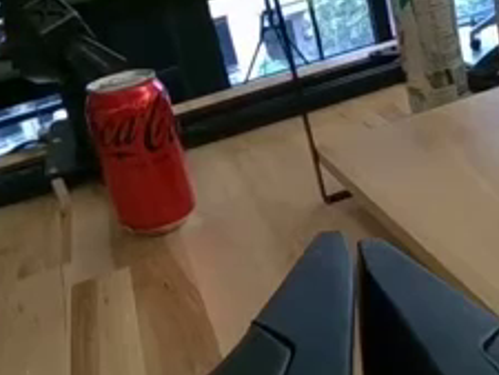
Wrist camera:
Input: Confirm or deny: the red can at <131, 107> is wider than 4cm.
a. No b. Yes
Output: b. Yes
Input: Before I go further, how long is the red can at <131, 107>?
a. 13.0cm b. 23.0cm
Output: a. 13.0cm
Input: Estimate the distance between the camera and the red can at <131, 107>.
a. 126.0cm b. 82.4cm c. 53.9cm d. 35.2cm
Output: c. 53.9cm
